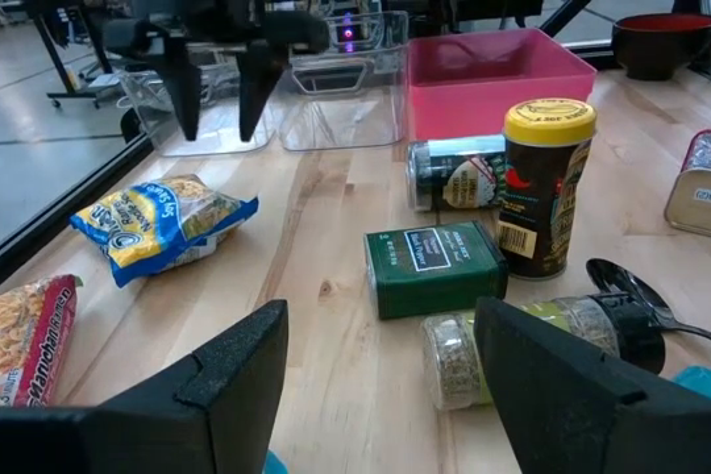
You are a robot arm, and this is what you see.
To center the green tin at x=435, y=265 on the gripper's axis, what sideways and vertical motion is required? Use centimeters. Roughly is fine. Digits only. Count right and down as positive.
[5, 5]
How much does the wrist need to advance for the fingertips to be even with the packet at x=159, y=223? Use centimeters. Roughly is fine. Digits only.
22
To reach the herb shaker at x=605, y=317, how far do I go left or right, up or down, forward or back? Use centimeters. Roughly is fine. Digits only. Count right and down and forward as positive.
[11, 5, 8]
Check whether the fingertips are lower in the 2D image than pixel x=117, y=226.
yes
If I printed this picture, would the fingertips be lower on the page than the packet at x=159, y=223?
yes
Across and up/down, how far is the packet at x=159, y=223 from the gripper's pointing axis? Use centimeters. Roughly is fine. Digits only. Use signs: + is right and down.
[-15, 4]
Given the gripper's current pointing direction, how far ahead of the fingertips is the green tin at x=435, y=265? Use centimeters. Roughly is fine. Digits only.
14
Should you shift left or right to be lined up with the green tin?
right
